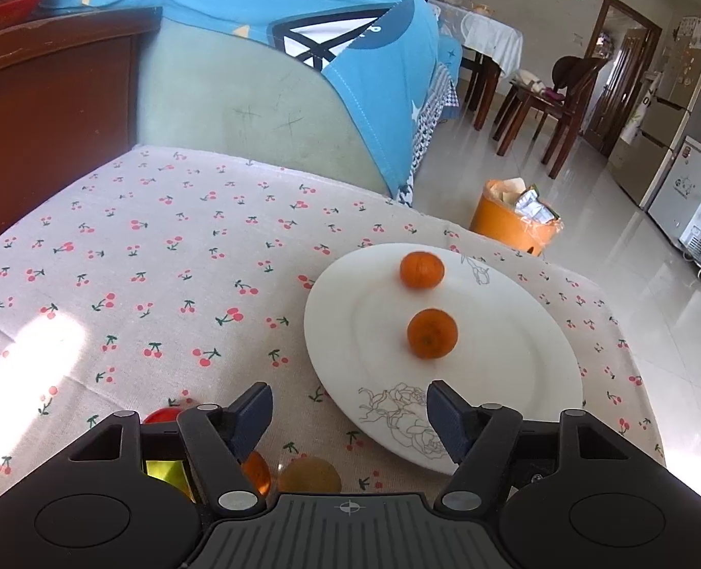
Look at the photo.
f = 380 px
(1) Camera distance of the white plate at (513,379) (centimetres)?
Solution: 24.3 centimetres
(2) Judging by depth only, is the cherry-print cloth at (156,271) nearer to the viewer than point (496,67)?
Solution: yes
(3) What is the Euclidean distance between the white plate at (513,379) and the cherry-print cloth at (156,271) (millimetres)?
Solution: 263 millimetres
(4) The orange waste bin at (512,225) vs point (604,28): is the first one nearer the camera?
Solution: yes
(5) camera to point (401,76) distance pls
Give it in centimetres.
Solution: 31.8 centimetres
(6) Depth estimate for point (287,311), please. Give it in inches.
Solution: 9.9 inches
